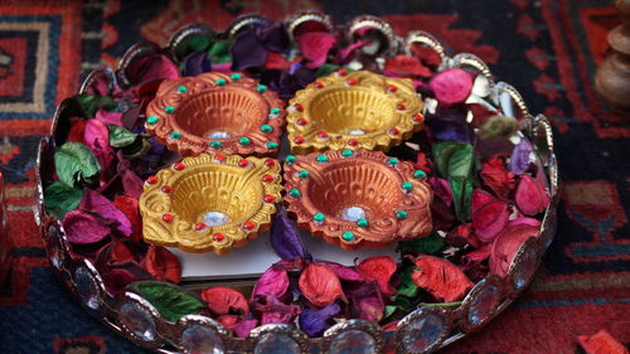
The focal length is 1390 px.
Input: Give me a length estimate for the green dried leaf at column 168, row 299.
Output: 3.7 centimeters.
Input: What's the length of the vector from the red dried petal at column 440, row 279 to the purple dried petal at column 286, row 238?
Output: 8.3 centimeters.
